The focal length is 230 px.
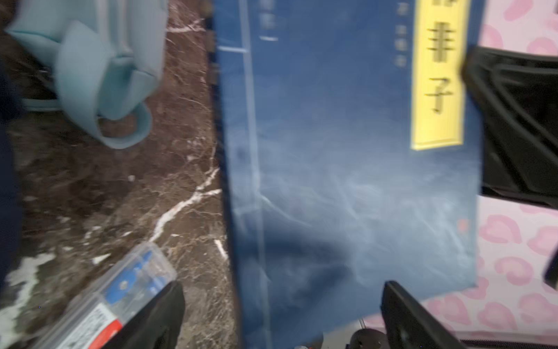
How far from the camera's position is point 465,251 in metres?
0.129

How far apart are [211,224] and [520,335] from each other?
663 mm

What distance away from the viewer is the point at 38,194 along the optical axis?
0.495 ft

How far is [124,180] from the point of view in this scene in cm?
19.6

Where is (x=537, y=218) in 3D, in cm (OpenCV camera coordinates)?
(47.5, 7.4, 42.8)

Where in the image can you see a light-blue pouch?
(100,42)

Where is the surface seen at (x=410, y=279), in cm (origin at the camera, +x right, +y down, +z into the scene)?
(6.6, 4.9, 12.1)

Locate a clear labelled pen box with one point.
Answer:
(110, 299)

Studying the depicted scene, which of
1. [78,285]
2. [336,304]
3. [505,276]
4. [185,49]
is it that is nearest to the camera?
[336,304]

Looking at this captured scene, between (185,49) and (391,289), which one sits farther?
(185,49)

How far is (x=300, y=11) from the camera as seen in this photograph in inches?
3.20

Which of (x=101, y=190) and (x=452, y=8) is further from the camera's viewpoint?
(x=101, y=190)

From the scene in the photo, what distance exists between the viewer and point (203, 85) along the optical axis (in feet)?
0.980

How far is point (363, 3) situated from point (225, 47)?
59mm

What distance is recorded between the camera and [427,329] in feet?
0.226

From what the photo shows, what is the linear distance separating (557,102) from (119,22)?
28.8 cm

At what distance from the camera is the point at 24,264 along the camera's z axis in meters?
0.141

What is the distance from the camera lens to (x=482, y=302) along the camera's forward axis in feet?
1.669

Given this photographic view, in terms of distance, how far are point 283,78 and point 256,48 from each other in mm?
13
